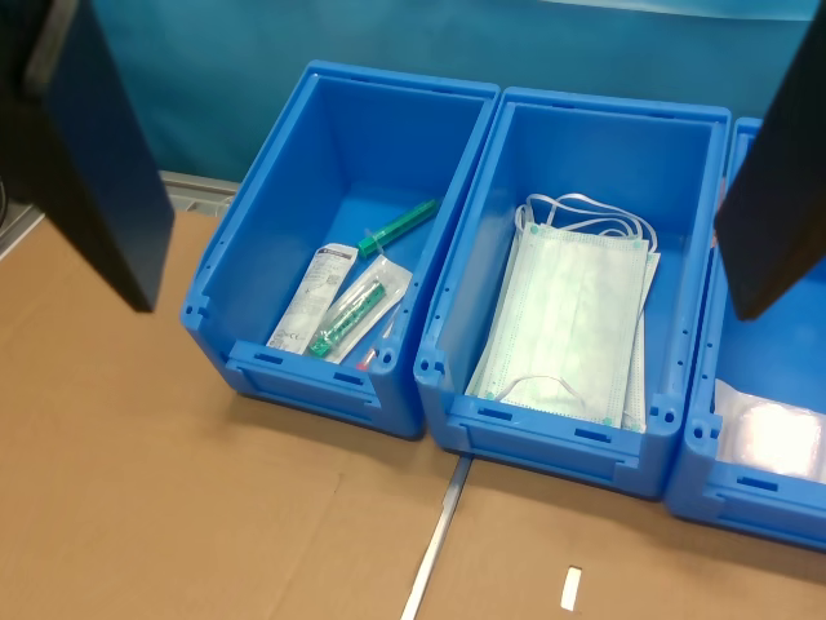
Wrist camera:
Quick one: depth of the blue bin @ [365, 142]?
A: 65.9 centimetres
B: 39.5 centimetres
A: 65.9 centimetres

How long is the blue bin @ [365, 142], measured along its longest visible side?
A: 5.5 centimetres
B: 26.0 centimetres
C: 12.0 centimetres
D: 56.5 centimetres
B: 26.0 centimetres

